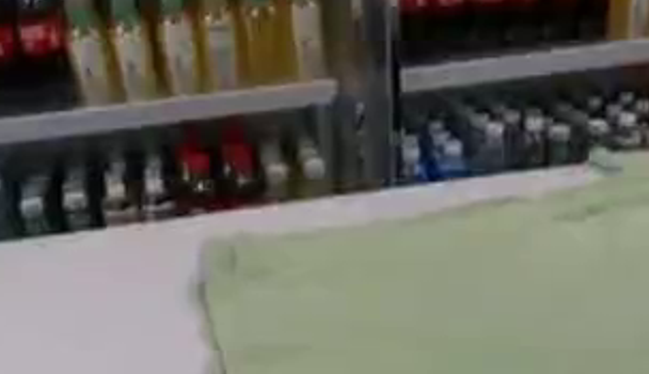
pixel (530, 210) depth from viewpoint (millimetres)	479
pixel (248, 204) camera range (millimetres)	1291
camera-to-pixel (65, 60) distance (millimetres)	1181
pixel (41, 58)/pixel (69, 142) closer to camera	pixel (41, 58)
depth at pixel (479, 43) (millimetres)	1328
